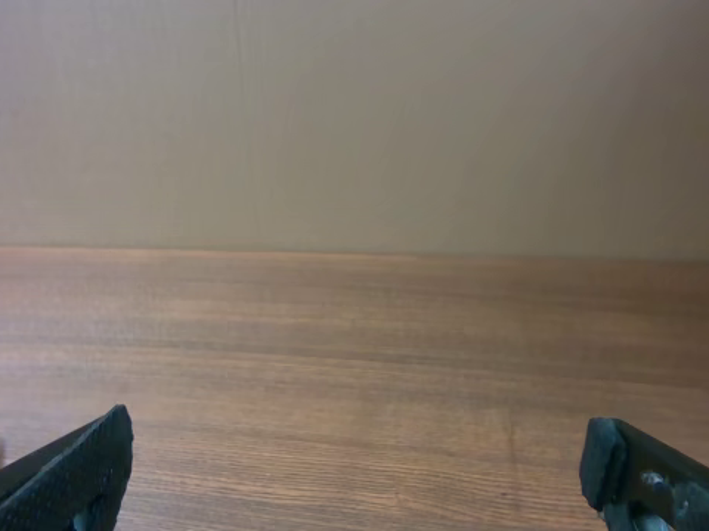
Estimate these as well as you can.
A string stretched from the surface at (133, 403) to the surface at (234, 294) would measure 18 cm.
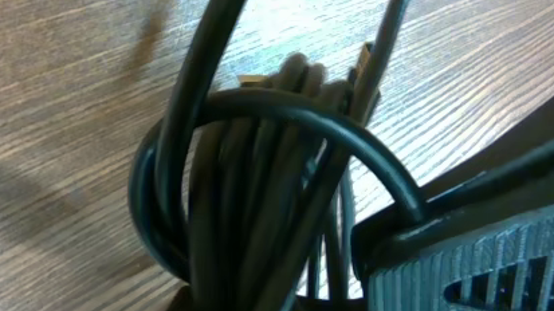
A string stretched from the surface at (55, 129) to the surface at (165, 30) would measure 5 cm.
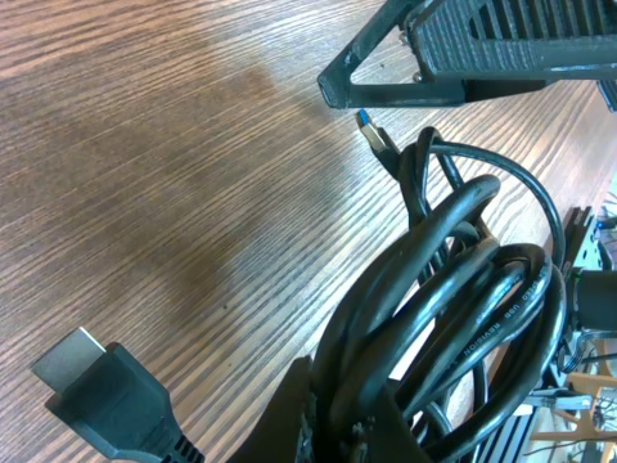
A string stretched from the surface at (49, 106) to the surface at (563, 107) would measure 56 cm.
